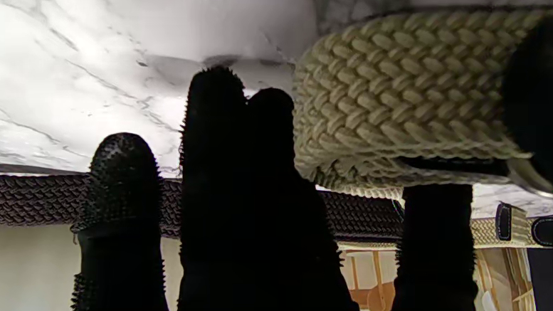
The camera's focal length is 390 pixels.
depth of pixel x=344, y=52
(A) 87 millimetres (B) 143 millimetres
(A) 87 millimetres
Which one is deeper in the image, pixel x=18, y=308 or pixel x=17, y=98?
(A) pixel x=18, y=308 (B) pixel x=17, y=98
(A) pixel x=18, y=308
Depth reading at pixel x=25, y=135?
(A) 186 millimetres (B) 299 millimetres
(A) 186 millimetres
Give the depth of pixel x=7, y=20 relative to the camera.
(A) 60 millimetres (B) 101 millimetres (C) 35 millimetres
(B) 101 millimetres
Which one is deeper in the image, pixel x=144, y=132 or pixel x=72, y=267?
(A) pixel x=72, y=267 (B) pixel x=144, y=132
(A) pixel x=72, y=267
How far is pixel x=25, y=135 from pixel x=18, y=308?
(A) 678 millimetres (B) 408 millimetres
(B) 408 millimetres
